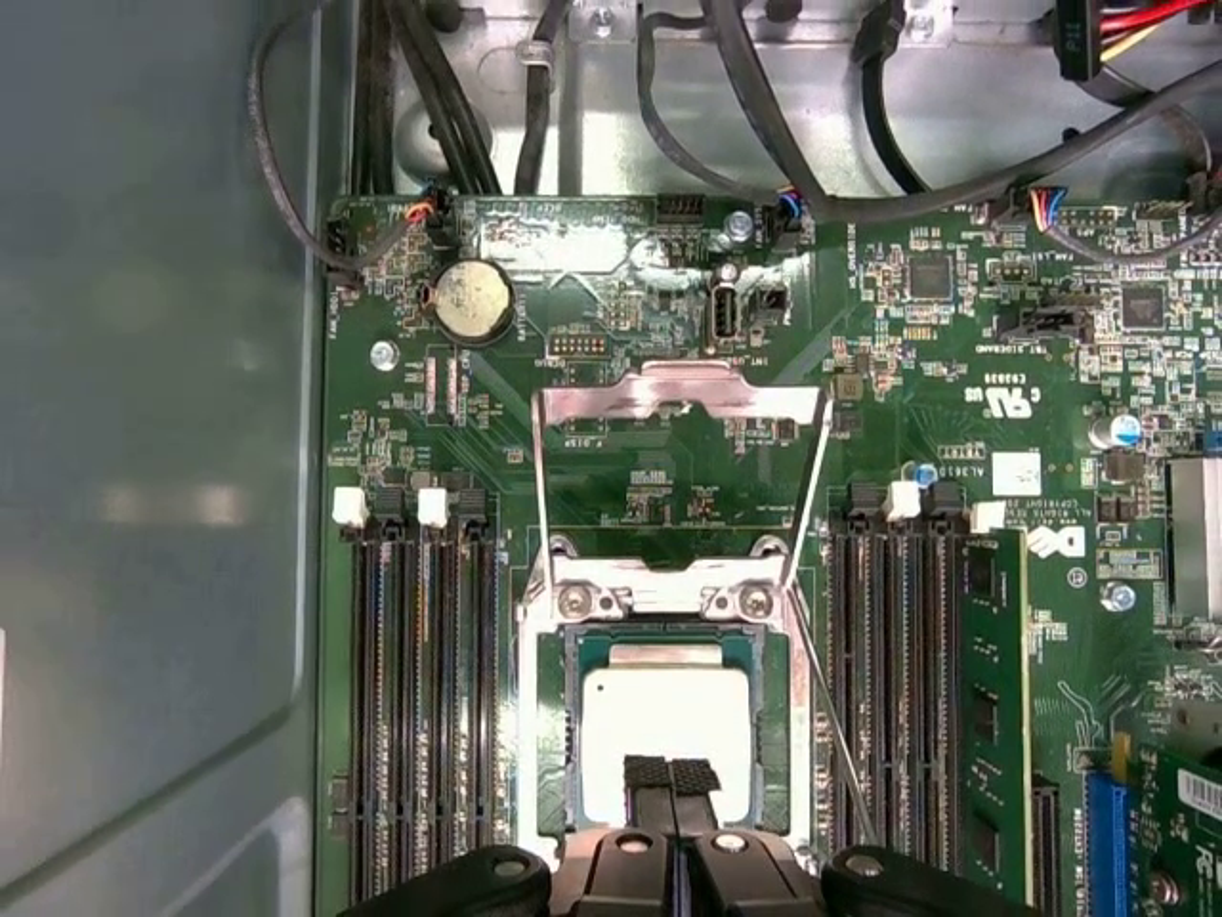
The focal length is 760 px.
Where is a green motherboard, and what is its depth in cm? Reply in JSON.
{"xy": [953, 400], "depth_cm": 20.2}
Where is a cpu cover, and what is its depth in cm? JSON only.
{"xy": [678, 392], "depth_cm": 15.1}
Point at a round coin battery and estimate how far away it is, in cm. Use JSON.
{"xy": [470, 298], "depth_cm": 19.7}
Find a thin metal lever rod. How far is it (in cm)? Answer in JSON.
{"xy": [825, 698], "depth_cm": 19.1}
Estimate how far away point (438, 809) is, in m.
0.19
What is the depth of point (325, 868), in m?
0.19
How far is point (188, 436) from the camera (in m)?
0.14
